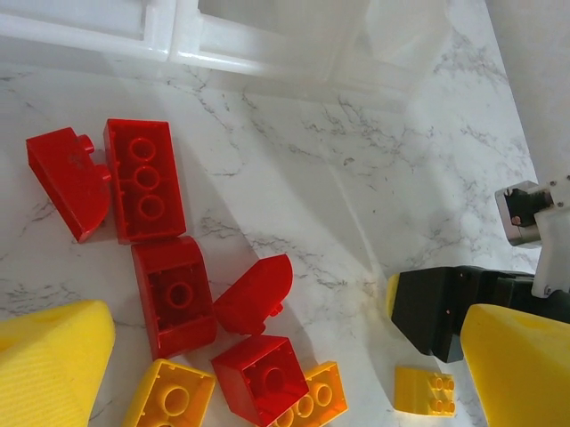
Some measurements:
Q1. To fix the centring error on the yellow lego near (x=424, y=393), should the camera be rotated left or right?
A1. right

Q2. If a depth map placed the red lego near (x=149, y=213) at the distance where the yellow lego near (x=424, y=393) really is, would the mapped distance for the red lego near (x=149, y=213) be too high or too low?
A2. too high

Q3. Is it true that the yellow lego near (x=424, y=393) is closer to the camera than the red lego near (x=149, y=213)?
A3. no

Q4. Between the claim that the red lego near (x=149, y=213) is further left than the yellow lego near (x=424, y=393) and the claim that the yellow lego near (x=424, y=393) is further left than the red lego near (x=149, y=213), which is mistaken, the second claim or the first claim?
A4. the second claim

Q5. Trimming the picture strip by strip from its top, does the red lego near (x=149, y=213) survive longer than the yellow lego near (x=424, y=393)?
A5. no

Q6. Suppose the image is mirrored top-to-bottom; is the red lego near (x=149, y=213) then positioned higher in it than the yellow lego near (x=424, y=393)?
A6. no

